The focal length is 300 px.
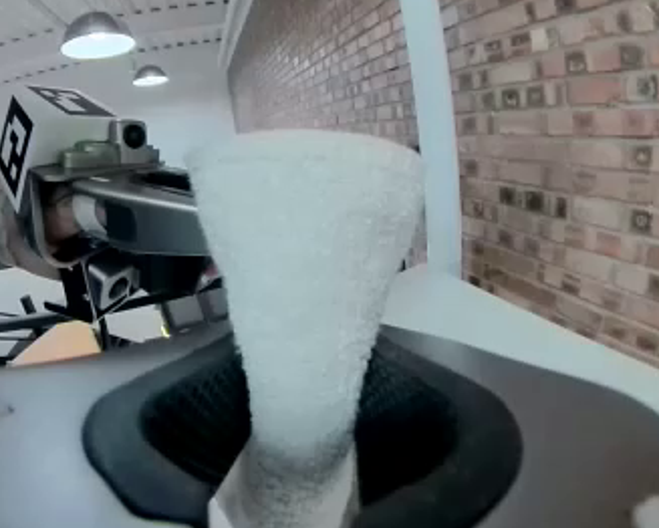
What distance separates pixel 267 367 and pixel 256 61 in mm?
2892

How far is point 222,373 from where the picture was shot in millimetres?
88

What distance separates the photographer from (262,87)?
2329 mm

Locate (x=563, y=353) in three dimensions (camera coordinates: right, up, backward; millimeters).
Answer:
(307, -136, -364)

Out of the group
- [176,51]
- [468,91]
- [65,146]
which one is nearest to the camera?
[65,146]

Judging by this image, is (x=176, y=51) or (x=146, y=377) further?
(x=176, y=51)

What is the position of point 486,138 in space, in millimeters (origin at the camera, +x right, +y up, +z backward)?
(400, 295, -668)

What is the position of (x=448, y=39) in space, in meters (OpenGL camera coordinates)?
(0.328, 0.569, -0.625)

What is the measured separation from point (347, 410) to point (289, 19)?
6.579 feet

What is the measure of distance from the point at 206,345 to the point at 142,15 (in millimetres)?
4136

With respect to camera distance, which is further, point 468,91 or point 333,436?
point 468,91

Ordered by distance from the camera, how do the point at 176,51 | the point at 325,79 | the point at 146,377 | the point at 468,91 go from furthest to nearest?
the point at 176,51, the point at 325,79, the point at 468,91, the point at 146,377

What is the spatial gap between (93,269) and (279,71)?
7.081 feet

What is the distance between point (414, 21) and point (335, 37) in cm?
73.3

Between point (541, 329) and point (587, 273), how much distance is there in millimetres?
293

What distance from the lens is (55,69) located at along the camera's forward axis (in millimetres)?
2545

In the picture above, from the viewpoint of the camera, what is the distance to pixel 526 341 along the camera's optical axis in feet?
1.321

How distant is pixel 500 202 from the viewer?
71.0 centimetres

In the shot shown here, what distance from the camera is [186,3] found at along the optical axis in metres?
2.326

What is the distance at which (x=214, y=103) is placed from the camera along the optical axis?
11.973 ft

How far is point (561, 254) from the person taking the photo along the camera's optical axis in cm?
61.1

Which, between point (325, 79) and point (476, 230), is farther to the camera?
point (325, 79)

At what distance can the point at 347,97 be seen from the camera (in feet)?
3.874
